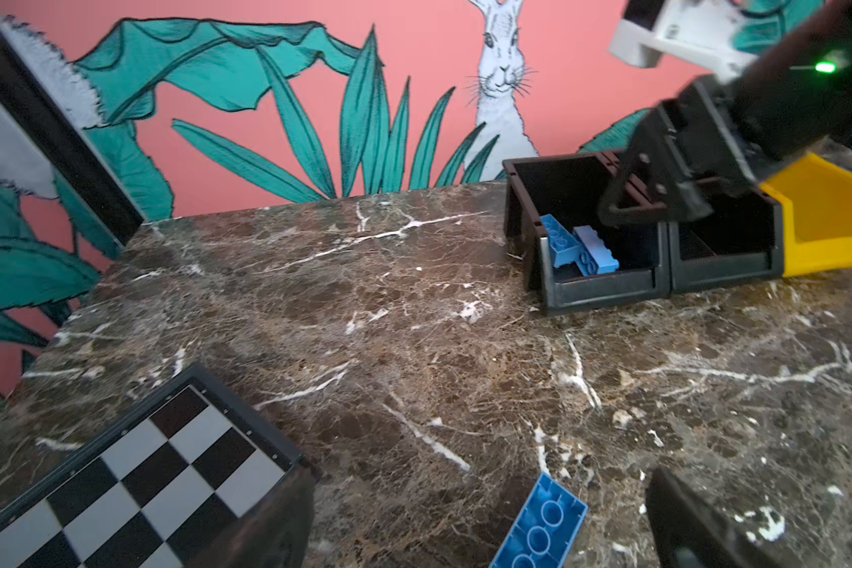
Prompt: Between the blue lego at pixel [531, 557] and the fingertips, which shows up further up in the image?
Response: the fingertips

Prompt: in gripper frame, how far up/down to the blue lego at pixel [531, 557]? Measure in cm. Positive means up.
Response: -12.3

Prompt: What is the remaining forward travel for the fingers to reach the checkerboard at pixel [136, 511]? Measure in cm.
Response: 6.2

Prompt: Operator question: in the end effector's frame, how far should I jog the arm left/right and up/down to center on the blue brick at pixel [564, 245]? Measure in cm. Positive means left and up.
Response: [-10.0, -3.5]

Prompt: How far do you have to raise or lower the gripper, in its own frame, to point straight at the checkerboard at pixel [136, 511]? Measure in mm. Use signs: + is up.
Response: -103

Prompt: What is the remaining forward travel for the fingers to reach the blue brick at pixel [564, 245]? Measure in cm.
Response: 28.8

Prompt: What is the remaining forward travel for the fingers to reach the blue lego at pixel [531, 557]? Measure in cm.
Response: 4.7

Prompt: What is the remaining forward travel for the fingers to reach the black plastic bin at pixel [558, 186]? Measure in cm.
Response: 36.4

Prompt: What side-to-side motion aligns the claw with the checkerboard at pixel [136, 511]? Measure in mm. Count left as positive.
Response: 190

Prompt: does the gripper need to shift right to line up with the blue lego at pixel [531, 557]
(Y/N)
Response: Y

